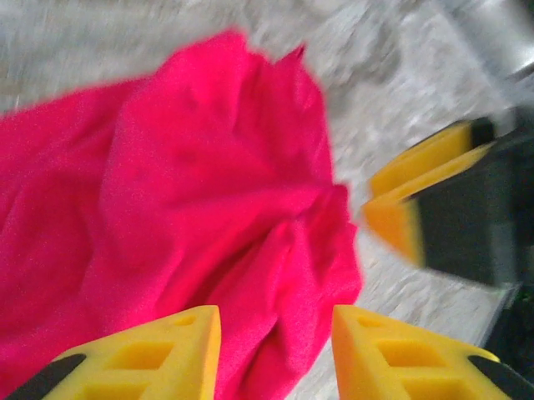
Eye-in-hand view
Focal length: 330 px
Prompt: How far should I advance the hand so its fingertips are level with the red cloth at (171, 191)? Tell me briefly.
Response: 9.3 cm more.

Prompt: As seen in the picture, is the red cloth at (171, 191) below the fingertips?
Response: No.

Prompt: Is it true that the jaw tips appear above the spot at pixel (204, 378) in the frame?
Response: Yes.

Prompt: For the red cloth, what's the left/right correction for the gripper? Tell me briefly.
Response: Approximately 5.7 cm to the left.

